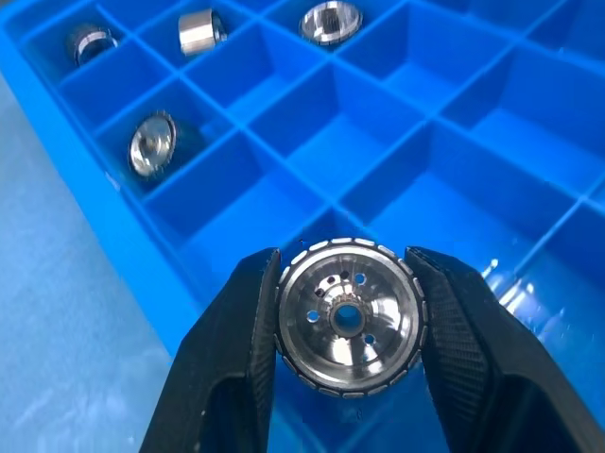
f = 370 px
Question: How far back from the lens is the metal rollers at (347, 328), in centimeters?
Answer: 8.3 centimeters.

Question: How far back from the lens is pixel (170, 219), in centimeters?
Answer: 15.8 centimeters.

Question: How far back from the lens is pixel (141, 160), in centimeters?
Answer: 17.7 centimeters.

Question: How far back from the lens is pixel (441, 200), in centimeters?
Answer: 15.0 centimeters.

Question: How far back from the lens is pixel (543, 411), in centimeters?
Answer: 5.3 centimeters.

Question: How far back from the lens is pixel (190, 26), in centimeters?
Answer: 20.3 centimeters.

